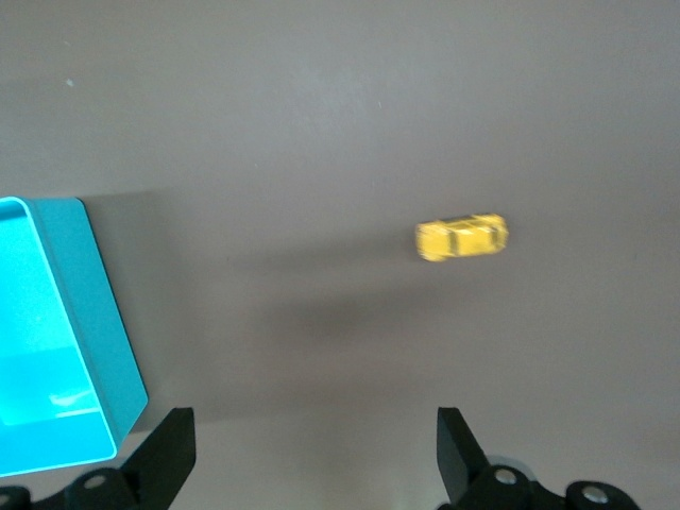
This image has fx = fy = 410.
The scene depth at point (502,45) is 18.2 inches.
The scene depth at point (487,442) is 23.5 inches.
The scene depth at point (355,109) is 19.0 inches.
The scene depth at point (442,153) is 19.4 inches.
The scene depth at point (299,462) is 24.1 inches.
The scene depth at point (486,415) is 23.0 inches.
